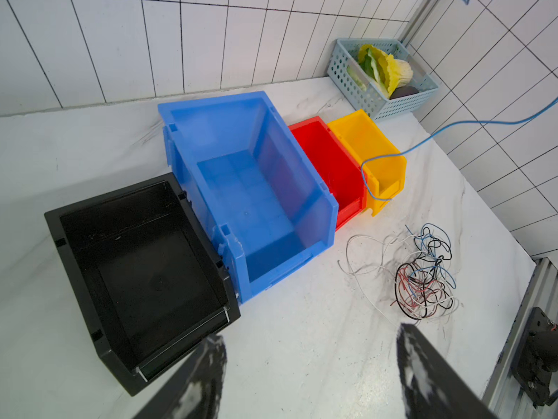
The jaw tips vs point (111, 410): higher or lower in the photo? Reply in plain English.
In the photo, the jaw tips appear higher than point (111, 410).

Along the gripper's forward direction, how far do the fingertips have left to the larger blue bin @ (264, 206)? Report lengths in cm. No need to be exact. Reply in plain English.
The along-axis distance from the fingertips to the larger blue bin @ (264, 206) works out to 30cm.

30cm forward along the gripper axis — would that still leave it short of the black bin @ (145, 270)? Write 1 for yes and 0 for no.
0

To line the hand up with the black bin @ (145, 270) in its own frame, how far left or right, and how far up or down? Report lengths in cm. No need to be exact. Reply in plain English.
The alignment correction needed for the black bin @ (145, 270) in the end effector's frame is 19cm to the left and 12cm down.

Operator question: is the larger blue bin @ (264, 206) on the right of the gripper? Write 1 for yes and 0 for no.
0

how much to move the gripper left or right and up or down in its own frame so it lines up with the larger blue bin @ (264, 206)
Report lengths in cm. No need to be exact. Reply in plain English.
To center the larger blue bin @ (264, 206) on the tool axis, the gripper moves 5cm to the left and 10cm down.

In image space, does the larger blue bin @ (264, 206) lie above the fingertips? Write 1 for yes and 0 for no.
1.

